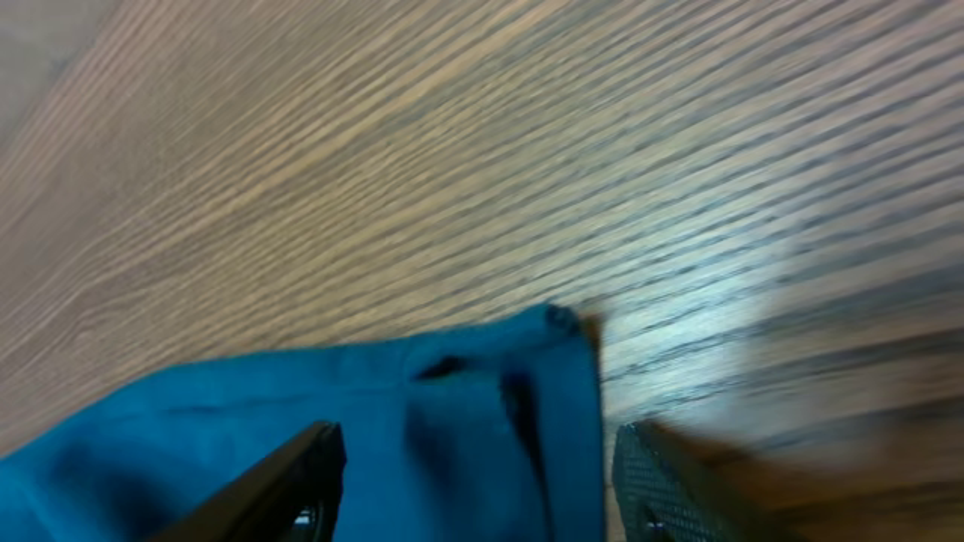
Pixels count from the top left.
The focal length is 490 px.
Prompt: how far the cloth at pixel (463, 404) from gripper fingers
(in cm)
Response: 1.6 cm

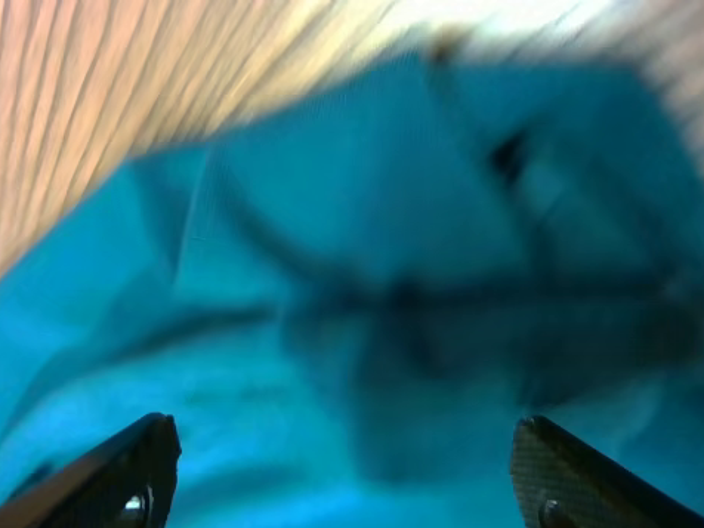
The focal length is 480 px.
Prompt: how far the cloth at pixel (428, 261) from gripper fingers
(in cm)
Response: 5.7 cm

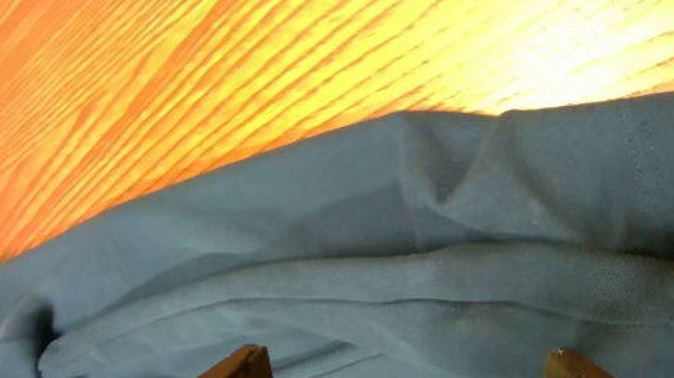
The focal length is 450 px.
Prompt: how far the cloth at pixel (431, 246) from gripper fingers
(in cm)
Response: 11.1 cm

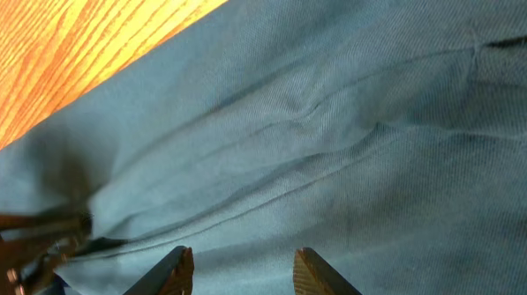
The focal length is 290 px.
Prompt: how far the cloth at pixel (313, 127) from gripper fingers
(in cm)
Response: 8.1 cm

